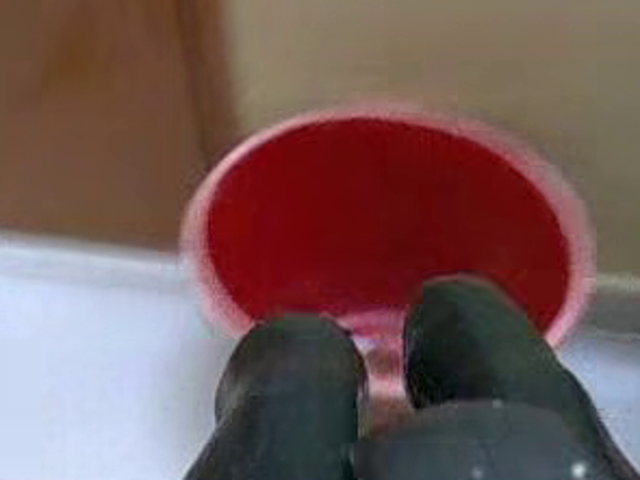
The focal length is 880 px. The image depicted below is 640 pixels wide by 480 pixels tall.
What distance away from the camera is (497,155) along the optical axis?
0.645 m

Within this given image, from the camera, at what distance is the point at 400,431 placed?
0.206ft

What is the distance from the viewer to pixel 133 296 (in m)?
0.903

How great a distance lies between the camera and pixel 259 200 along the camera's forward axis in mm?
700

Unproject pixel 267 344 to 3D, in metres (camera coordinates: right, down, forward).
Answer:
(-0.005, 0.010, 0.083)

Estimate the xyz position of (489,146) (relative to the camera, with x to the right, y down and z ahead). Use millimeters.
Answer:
(125, -68, 647)

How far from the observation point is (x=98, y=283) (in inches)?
35.98

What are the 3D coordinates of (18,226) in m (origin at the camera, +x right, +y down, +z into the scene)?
(-0.314, -0.013, 0.915)

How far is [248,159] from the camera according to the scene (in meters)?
0.675

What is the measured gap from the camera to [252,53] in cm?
69.4

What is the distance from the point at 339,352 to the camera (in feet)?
0.268

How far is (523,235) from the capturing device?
2.154 feet
